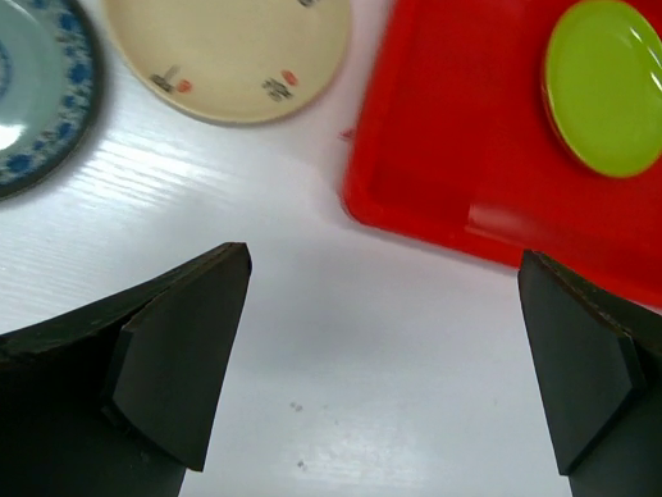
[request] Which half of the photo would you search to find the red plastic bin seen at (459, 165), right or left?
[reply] Right
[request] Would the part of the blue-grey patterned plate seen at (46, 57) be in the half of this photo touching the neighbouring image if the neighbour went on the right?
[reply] No
